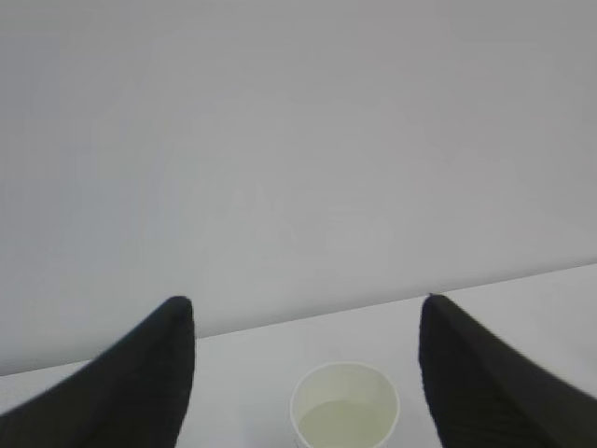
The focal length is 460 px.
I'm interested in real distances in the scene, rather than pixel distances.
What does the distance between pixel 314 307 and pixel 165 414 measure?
0.490m

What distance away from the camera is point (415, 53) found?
0.459m

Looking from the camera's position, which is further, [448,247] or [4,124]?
[448,247]

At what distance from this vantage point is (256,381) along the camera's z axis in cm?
44.8

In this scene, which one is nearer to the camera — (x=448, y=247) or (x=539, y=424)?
(x=539, y=424)

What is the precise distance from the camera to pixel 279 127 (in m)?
0.455

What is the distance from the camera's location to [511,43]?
18.81 inches

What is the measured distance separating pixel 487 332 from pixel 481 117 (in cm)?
46.3

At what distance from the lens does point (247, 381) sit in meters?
0.447

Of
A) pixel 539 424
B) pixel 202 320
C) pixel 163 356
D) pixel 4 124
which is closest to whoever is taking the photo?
pixel 539 424

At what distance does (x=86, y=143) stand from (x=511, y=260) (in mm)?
545

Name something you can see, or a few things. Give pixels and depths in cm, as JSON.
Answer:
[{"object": "grey wall", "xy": [299, 140], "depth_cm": 46.7}]

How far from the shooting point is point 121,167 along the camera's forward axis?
1.413ft

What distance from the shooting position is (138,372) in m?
0.084

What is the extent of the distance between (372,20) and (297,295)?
0.319m

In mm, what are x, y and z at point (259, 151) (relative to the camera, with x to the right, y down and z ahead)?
(-39, -57, 461)

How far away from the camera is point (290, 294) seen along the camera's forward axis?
559mm

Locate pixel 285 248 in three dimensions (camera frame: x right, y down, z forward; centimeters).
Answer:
(-1.5, 4.6, 52.6)
